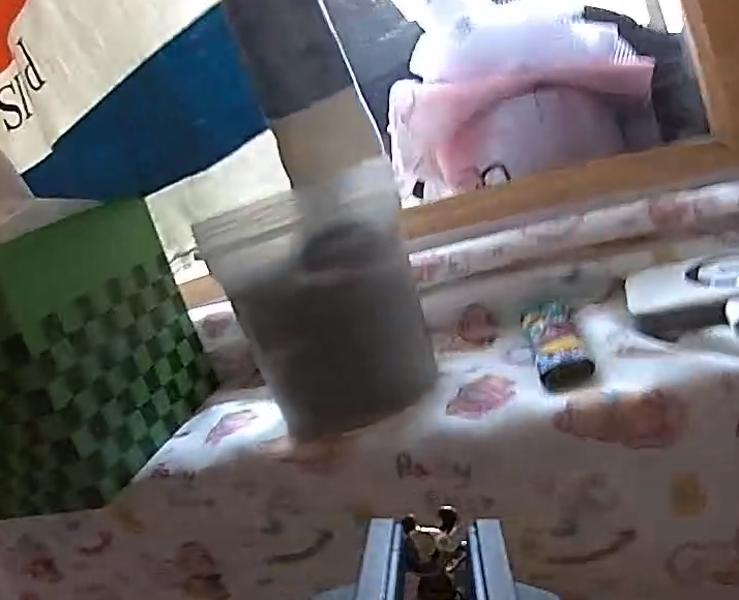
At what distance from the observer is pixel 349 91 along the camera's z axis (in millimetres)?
256

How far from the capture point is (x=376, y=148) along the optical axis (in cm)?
26.9

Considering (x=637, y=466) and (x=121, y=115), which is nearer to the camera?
(x=637, y=466)

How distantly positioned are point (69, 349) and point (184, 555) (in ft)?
0.383

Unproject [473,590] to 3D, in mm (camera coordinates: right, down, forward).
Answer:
(17, 48, 96)

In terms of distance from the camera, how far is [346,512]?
0.843 feet

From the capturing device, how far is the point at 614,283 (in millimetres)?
301

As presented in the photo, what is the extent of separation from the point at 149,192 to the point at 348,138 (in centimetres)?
15.0

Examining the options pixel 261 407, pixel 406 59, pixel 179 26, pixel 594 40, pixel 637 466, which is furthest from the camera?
pixel 406 59

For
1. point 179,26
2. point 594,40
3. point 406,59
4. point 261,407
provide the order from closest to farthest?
point 179,26 → point 261,407 → point 594,40 → point 406,59

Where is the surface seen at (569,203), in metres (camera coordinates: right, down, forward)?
(0.112, -0.057, 0.344)

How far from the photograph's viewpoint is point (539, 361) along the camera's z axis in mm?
245

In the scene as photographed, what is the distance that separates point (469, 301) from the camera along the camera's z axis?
328 millimetres

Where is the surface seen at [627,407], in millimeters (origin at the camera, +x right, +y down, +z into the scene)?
(91, 37, 209)

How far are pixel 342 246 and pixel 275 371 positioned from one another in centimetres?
6.5

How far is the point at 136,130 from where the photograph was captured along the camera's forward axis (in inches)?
12.25

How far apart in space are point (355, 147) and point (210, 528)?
7.33 inches

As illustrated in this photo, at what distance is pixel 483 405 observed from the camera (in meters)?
0.243

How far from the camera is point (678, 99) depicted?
1.193 feet

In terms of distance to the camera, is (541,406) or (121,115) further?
(121,115)

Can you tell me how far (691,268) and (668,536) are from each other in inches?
4.81

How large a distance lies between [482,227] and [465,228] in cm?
1.2

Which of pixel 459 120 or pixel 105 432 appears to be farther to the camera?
pixel 459 120
